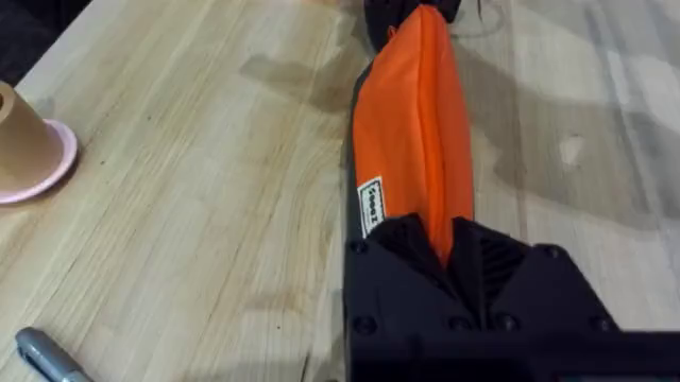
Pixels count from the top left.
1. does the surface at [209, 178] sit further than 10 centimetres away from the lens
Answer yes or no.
Yes
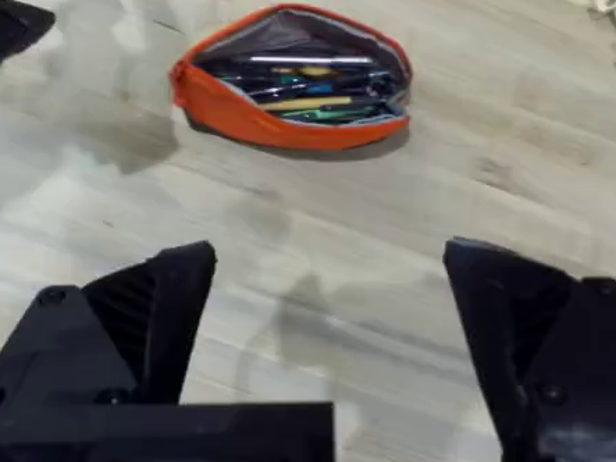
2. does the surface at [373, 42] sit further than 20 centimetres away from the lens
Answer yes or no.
Yes
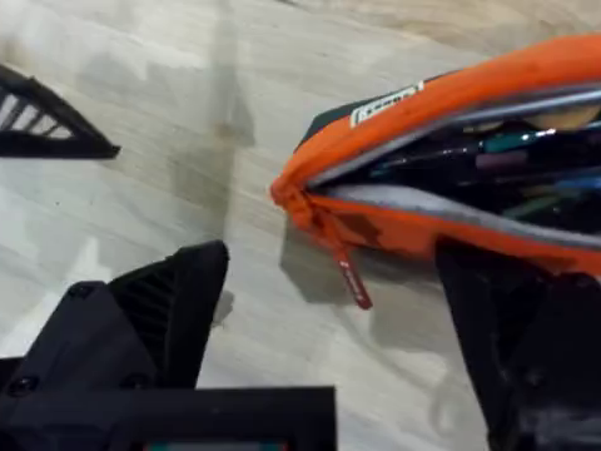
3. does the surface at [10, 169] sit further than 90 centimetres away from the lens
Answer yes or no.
No
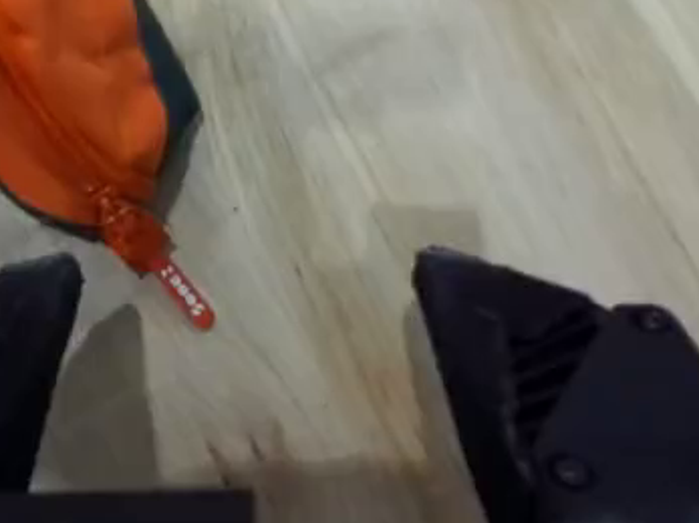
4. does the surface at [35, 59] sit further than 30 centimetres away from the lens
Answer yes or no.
No
